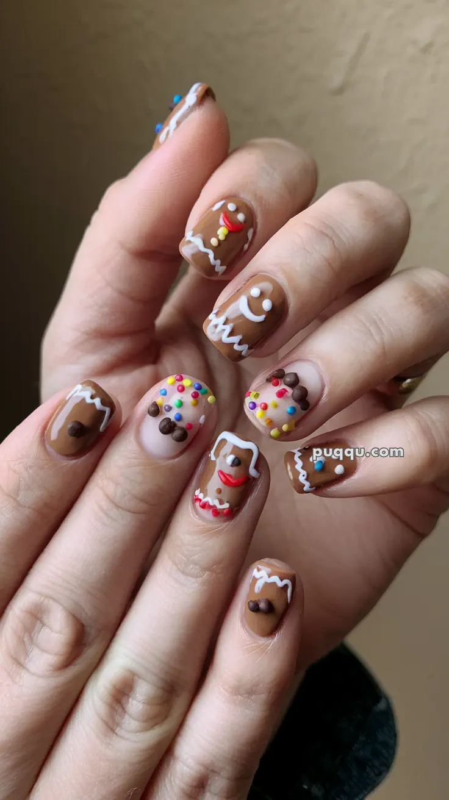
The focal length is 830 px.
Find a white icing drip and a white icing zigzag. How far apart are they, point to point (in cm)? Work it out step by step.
White icing drip: pixel (180, 113), depth ≈ 15.7 cm
White icing zigzag: pixel (90, 400), depth ≈ 14.5 cm
Difference across the image ≈ 5.6 cm
Depth difference = 15.7 - 14.5 = 1.2 cm
Total distance = √(difference across the image² + depth difference²) = √(5.6² + 1.2²) = 5.7 cm
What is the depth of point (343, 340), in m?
0.14
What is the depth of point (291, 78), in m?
0.21
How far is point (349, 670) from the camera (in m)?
0.20
